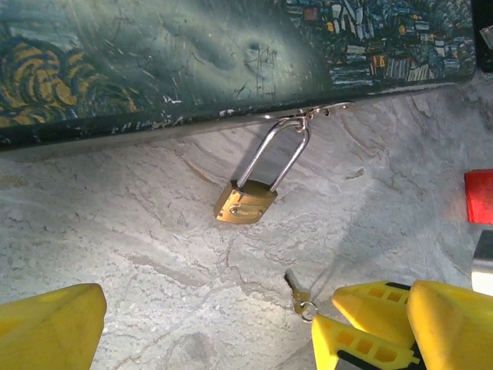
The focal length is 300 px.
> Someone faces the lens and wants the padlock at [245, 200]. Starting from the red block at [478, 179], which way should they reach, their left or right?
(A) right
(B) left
(A) right
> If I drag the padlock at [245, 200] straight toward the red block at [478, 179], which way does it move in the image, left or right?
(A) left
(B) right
(B) right
